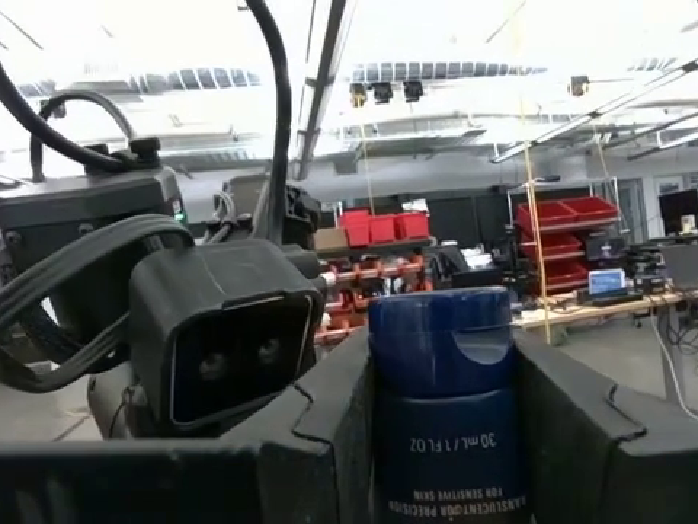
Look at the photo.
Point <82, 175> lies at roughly 19.6 cm from the camera.
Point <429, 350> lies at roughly 8.3 cm from the camera.
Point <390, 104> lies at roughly 461.2 cm from the camera.
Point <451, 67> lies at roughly 417.5 cm from the camera.
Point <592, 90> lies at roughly 468.0 cm from the camera.
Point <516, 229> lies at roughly 487.8 cm from the camera.
